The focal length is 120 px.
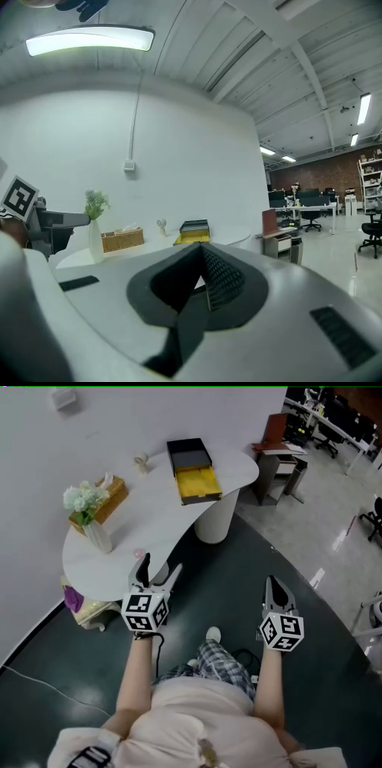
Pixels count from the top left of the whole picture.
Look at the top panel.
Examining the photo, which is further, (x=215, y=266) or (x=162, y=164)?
(x=162, y=164)

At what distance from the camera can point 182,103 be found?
4.100ft

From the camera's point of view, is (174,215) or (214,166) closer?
(174,215)

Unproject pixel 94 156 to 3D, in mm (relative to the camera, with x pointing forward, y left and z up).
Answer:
(831, 823, 285)

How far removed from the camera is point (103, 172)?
855 millimetres

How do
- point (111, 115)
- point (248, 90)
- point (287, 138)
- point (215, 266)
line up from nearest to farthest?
point (215, 266) → point (111, 115) → point (248, 90) → point (287, 138)

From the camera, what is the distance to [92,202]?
463 millimetres

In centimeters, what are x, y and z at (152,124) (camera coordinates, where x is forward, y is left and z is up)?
(107.3, 39.8, 67.5)

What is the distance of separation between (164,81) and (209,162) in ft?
4.11

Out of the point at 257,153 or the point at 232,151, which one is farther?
the point at 257,153

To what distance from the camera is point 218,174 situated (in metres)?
1.34

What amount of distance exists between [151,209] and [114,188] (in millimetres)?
355

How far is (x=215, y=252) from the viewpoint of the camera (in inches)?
3.23

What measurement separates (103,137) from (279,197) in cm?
449.3

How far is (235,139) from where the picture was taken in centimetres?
157.9

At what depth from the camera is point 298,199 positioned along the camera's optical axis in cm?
271.1

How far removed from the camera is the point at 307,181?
3.54 m

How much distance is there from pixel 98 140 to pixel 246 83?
208.8 cm

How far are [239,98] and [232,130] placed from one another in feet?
2.44

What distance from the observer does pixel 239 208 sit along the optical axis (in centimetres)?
143.1

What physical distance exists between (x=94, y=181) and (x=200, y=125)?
4.154ft

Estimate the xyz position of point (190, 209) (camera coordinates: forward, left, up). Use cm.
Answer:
(114.0, 0.5, -18.6)

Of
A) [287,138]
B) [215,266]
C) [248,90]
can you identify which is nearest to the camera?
[215,266]
